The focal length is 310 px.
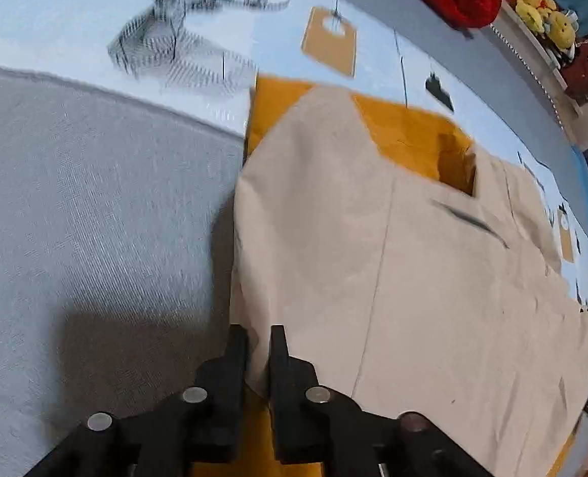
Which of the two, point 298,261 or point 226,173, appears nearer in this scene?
point 298,261

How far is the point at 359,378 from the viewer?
15.6 cm

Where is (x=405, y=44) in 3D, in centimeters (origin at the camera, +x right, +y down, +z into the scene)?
(16.7, -27.5, 36.0)

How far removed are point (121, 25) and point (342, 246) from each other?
9.67 inches

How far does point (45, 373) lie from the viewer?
113mm

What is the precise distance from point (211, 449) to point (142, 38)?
266 millimetres

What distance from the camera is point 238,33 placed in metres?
0.23

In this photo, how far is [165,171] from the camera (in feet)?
0.56

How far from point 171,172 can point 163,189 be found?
0.01m

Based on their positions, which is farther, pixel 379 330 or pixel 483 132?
pixel 483 132

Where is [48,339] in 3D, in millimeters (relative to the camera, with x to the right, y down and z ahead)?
(-126, 52, 119)

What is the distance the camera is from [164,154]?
17.2 centimetres

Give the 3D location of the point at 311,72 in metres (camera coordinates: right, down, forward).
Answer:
(0.019, -0.148, 0.249)

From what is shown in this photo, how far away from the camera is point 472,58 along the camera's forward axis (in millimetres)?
502

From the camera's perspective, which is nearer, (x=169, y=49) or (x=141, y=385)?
(x=141, y=385)

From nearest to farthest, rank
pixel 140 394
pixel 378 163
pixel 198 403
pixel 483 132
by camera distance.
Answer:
1. pixel 198 403
2. pixel 140 394
3. pixel 378 163
4. pixel 483 132

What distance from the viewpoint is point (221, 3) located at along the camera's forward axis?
0.769 ft

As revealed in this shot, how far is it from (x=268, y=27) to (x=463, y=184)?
0.24m

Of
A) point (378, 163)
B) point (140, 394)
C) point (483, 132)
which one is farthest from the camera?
point (483, 132)

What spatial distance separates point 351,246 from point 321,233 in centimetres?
2.2

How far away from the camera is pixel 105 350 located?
0.432ft

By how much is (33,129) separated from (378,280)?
23.7cm

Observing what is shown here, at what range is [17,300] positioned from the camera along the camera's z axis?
0.12m
